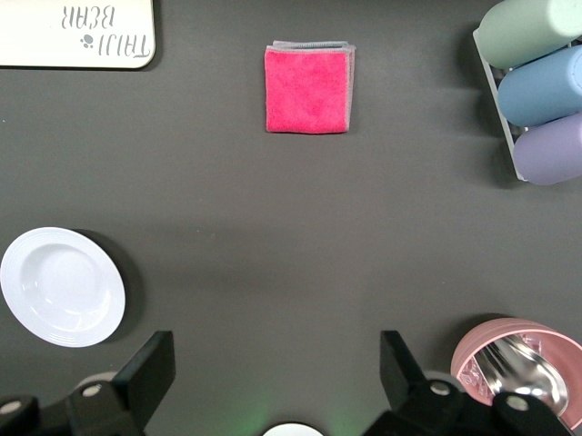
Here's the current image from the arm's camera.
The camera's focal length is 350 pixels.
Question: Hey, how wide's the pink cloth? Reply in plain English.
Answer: Around 12.4cm, I'd say.

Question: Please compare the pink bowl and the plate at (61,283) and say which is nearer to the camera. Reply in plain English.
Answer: The pink bowl is closer.

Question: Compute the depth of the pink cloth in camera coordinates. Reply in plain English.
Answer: The pink cloth sits about 49.7cm away.

